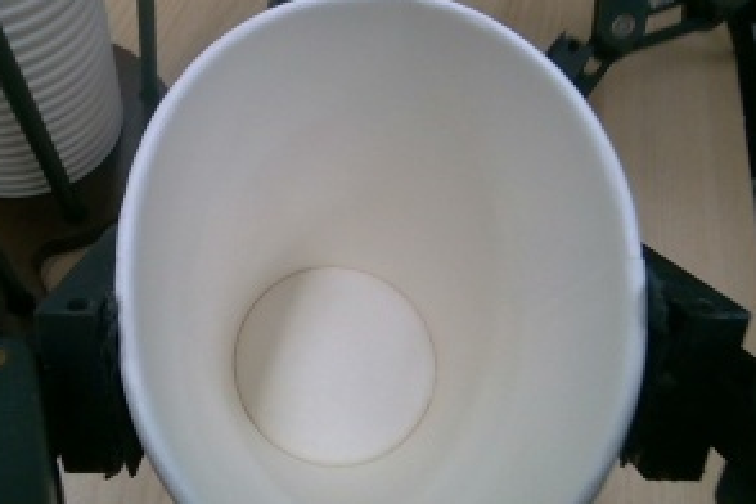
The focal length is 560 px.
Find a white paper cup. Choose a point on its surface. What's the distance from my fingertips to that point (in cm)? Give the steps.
Where the fingertips would meet: at (351, 271), depth ≈ 11.2 cm
White paper cup: at (381, 273), depth ≈ 13.6 cm
Ahead = object depth - fingertip depth = 13.6 - 11.2 = 2.4 cm
Right of the fingertips ≈ 1.0 cm
Down from the fingertips ≈ 0.2 cm
Straight-line distance = √(ahead² + right² + down²) = √(2.4² + 1.0² + 0.2²) = 2.6 cm
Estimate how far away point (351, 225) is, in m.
0.123
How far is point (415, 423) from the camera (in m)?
0.121
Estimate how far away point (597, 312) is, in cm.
7.6
